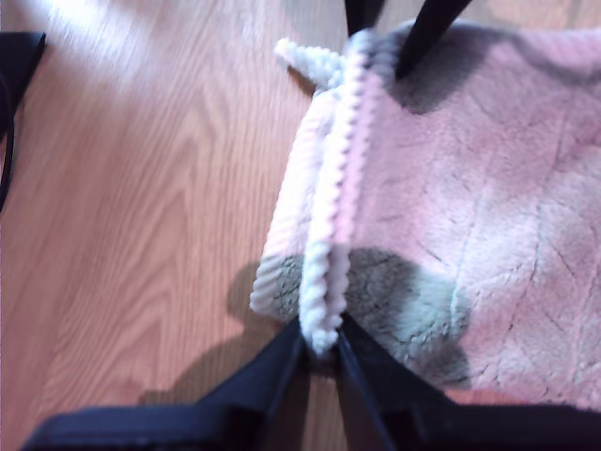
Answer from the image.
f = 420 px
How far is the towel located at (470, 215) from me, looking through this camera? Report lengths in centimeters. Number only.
17.1
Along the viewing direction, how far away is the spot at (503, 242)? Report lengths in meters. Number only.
0.163
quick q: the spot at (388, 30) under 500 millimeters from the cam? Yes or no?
yes
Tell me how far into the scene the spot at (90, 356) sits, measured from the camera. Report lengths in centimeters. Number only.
22.3
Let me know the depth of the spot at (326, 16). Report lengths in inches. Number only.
9.9
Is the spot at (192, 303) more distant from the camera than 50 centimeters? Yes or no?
no
